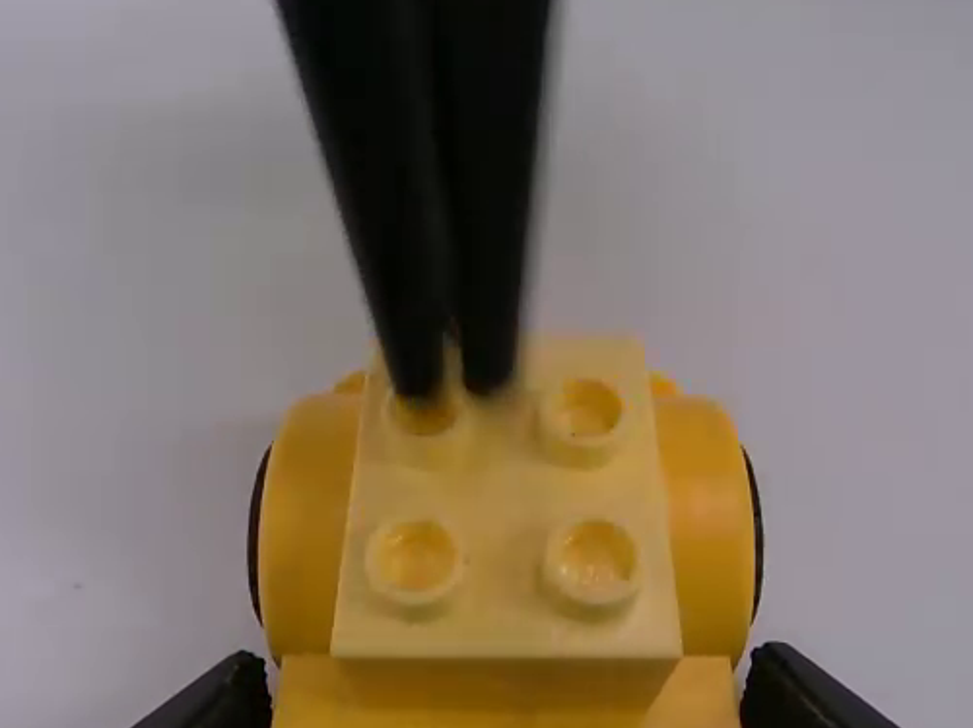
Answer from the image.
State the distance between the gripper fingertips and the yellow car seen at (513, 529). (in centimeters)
~3.3 centimetres

